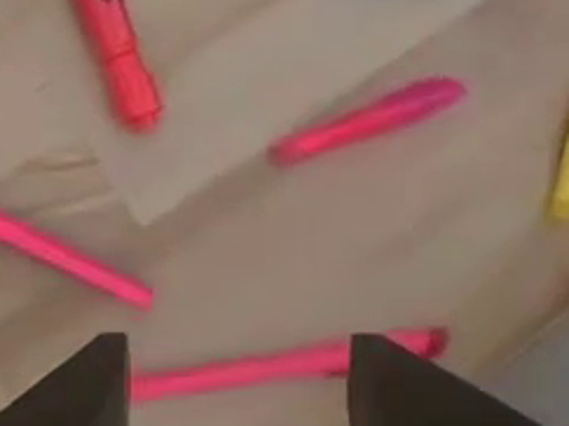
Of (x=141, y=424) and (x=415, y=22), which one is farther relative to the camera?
(x=415, y=22)

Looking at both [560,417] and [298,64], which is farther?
[298,64]

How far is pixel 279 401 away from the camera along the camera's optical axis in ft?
1.03

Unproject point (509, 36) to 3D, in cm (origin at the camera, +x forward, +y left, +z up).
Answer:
(36.1, -9.9, 7.9)

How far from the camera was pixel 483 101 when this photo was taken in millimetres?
355

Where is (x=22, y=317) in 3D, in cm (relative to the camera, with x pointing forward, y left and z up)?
(27.6, 10.0, -4.0)

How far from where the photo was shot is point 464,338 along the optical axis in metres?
0.35

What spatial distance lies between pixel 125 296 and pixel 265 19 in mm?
127

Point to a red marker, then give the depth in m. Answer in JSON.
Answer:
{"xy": [277, 366], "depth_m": 0.305}

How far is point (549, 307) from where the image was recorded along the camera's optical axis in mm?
363

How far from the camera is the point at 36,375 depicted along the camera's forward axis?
27.7cm

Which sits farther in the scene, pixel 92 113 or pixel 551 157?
pixel 551 157

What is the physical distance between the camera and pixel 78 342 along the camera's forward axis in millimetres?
284

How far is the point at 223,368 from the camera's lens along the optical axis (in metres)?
0.30

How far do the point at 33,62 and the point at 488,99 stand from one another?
0.20 m

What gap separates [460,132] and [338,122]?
62 mm

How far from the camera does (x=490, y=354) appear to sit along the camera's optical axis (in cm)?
35.1

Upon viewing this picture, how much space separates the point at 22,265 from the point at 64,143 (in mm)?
49
